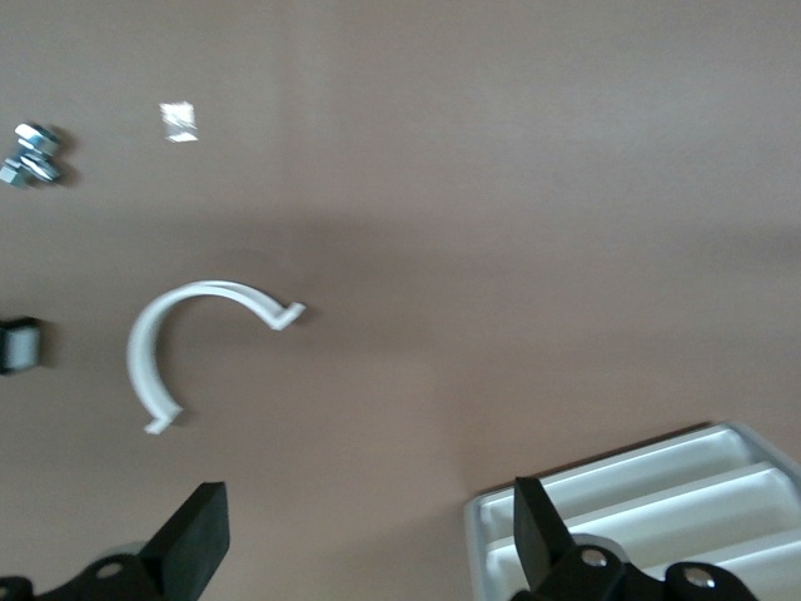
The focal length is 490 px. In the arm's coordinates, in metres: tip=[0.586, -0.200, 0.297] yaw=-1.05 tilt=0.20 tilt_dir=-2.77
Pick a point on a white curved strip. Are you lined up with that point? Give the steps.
White curved strip: at (144, 348)
Where the gripper would land: (402, 281)
Offset right in the image ≈ -0.249 m
Offset up in the image ≈ -0.061 m
Image right, in the arm's axes = (cos(yaw), sin(yaw)) = (cos(-1.05), sin(-1.05)) = (0.498, -0.867)
Image up, in the arm's axes = (-sin(yaw), cos(yaw)) = (0.867, 0.498)
Move = offset right × image right + offset up × image up = -0.249 × (0.498, -0.867) + (-0.061) × (0.867, 0.498) = (-0.177, 0.186) m
Goal = tip + move = (0.586, -0.200) + (-0.177, 0.186) = (0.409, -0.014) m
Length of the move = √((-0.177)² + 0.186²) = 0.257 m
Lined up (within 0.02 m)? 0.257 ≥ 0.02, so no
